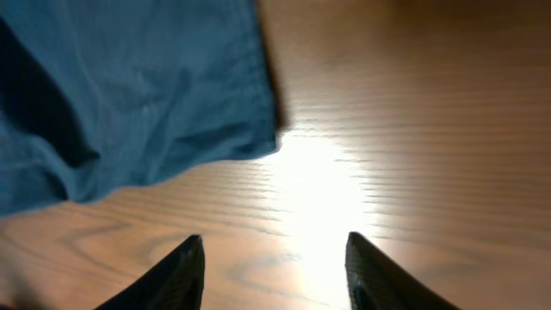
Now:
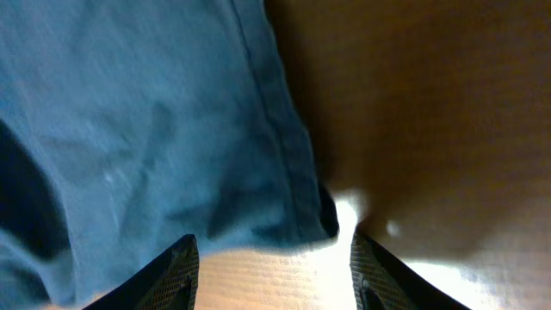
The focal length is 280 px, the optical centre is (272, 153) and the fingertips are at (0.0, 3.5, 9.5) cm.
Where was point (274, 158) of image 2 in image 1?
[250, 110]
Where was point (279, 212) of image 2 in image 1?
[248, 138]
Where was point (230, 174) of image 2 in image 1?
[221, 116]
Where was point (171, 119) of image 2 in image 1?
[189, 80]
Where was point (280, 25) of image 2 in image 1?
[265, 45]
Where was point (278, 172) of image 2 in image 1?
[250, 117]
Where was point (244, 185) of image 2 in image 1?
[229, 123]
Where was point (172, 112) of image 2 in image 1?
[191, 76]
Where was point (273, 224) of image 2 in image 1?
[243, 144]
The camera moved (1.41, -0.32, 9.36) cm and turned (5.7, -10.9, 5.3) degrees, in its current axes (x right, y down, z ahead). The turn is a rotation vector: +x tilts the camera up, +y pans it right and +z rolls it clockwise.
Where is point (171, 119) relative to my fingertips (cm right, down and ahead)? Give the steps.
Same point in image 1: (189, 80)
Lens distortion: small
Corrected for the turn = (189, 80) rotated by (-5.7, 10.9, -5.3) degrees = (241, 116)
Parallax in x = 241 - 171 = 70 px
Pixels from centre = 241 - 272 = -31 px
Depth = (focal length * move right - pixels from centre * move ahead) / parallax = (280 * 1.41 - (-31) * 9.36) / 70 = (394.8 - (-290.16)) / 70 = 684.96 / 70 = 9.8 cm
Right of the camera = (x - centre x) * depth / focal length = (171 - 272) * 9.8 / 280 = -3.5 cm
Down from the camera = (y - centre y) * depth / focal length = (119 - 153) * 9.8 / 280 = -1.2 cm
From the fingertips = (right, down, depth) - fingertips = (-3.5, -1.2, 9.8) - (0.0, 3.5, 9.5) = (-3.5, -4.7, 0.3) cm
Between the fingers? no
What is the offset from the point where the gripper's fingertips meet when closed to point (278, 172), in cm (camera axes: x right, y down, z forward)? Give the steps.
Same point in image 1: (250, 117)
Lens distortion: too large to triangulate
Depth: about 9.5 cm
Right of the camera = (x - centre x) * depth / focal length = (278 - 272) * 9.5 / 280 = 0.2 cm
Down from the camera = (y - centre y) * depth / focal length = (172 - 153) * 9.5 / 280 = 0.6 cm
From the fingertips = (right, down, depth) - fingertips = (0.2, 0.6, 9.5) - (0.0, 3.5, 9.5) = (0.2, -2.9, 0.0) cm
Between the fingers? no
